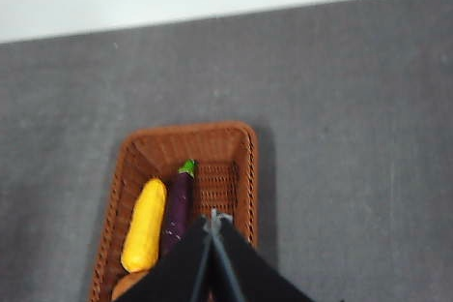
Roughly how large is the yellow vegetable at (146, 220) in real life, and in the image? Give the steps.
Actual size ≈ 12.5 cm
Opposite edges: (136, 271), (155, 178)
Apparent size = √((155 - 136)² + (271 - 178)²) = 95 px
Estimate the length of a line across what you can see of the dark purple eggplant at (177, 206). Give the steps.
Actual size ≈ 3.1 cm
Opposite edges: (166, 205), (190, 209)
Apparent size = √((190 - 166)² + (209 - 205)²) = 24 px
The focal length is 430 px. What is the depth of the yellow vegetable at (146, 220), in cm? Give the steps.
Depth = focal length × actual size / apparent size = 430 × 12.5 / 95 = 56.6 cm
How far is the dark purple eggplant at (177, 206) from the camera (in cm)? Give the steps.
Depth = focal length × actual size / apparent size = 430 × 3.1 / 24 = 55.5 cm
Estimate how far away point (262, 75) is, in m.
0.714
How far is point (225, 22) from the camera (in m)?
0.801
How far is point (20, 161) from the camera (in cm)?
70.9
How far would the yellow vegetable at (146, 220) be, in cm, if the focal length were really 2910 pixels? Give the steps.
Depth = focal length × actual size / apparent size = 2910 × 12.5 / 95 = 382.9 cm
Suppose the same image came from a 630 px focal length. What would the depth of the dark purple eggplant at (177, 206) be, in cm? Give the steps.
Depth = focal length × actual size / apparent size = 630 × 3.1 / 24 = 81.4 cm
